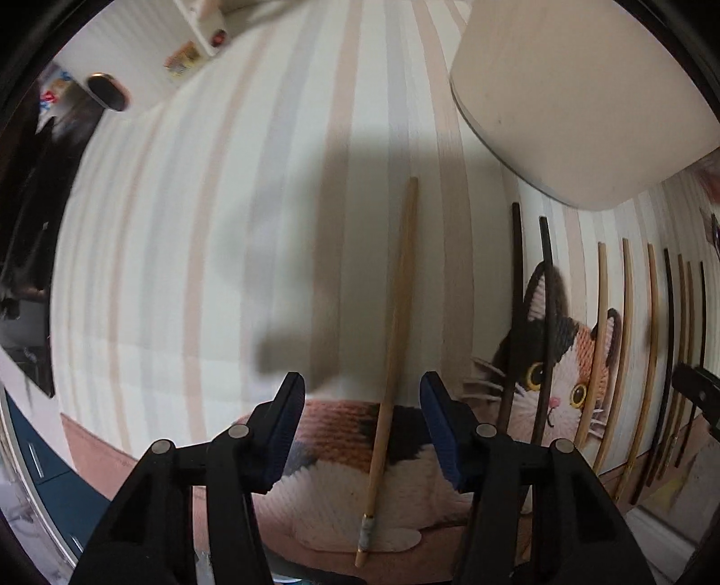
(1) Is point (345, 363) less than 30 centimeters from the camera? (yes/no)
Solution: Yes.
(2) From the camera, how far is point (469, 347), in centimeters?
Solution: 11 centimeters.
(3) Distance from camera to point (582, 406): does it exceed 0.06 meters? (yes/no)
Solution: Yes.
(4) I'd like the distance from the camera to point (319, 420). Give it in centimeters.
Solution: 11 centimeters.
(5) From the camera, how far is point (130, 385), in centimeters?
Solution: 12 centimeters.
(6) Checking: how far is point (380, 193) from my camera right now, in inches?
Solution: 5 inches.
